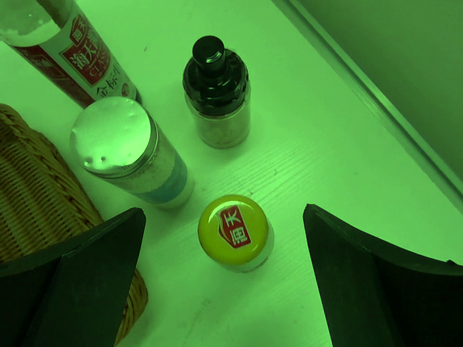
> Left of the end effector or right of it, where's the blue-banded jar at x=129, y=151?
Left.
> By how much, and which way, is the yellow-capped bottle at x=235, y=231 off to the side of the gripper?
0.006 m to the right.
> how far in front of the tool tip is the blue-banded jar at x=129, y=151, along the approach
0.052 m.
